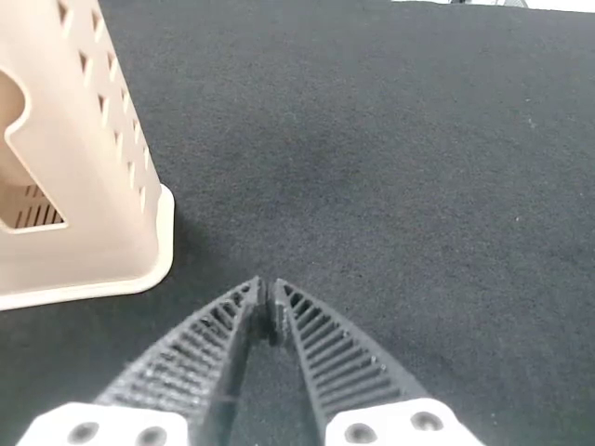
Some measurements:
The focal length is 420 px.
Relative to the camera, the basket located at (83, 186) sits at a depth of 0.14 m.
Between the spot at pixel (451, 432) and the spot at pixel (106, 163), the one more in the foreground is the spot at pixel (451, 432).
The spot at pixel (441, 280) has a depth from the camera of 0.21 m.
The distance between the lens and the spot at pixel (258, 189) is 0.25 m.
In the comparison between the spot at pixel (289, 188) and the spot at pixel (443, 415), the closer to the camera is the spot at pixel (443, 415).
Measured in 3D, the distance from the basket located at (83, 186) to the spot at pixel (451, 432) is 0.13 m.
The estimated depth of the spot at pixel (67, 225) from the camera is 0.16 m.
